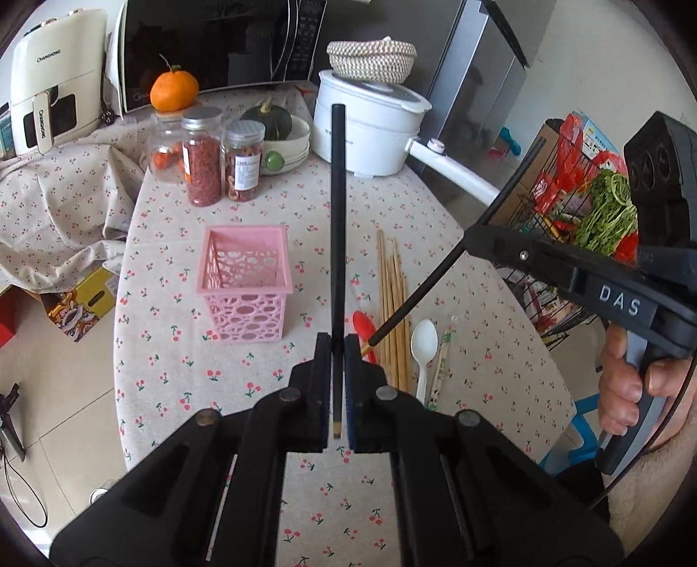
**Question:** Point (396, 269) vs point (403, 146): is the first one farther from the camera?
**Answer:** no

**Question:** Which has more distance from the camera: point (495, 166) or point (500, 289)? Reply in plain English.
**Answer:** Point (495, 166) is deeper.

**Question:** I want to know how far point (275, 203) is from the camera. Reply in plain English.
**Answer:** Around 41.0 centimeters.

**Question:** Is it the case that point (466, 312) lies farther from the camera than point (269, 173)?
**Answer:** no

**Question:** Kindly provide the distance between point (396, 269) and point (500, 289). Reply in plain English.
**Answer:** Around 20.6 centimeters, point to point.

